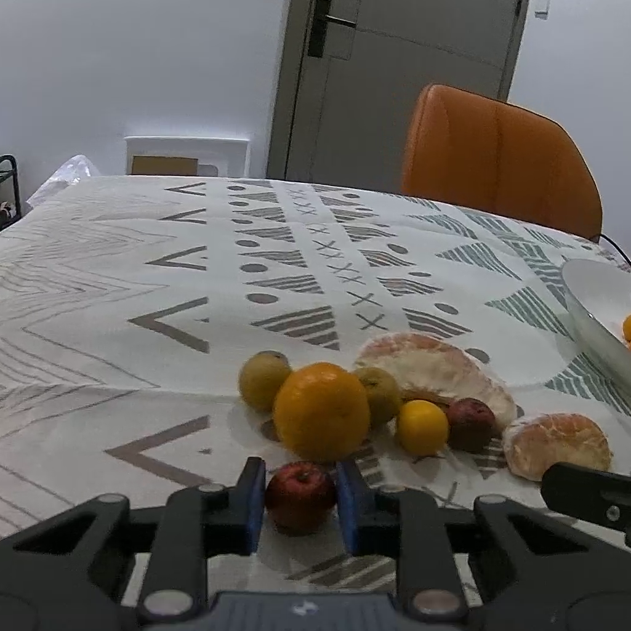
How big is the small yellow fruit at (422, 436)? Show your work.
True size ~ 2.4 cm
Opposite edges: (422, 401), (422, 456)
Size in the image = 456 - 401 = 55 px
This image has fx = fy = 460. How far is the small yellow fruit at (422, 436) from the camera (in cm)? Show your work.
Distance from the camera = focal length * true size / size in the image = 460 * 2.4 / 55 = 20.1 cm
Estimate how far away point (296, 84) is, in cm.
140.7
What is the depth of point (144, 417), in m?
0.190
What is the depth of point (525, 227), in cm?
51.7
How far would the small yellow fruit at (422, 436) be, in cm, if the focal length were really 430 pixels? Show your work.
Distance from the camera = focal length * true size / size in the image = 430 * 2.4 / 55 = 18.8 cm
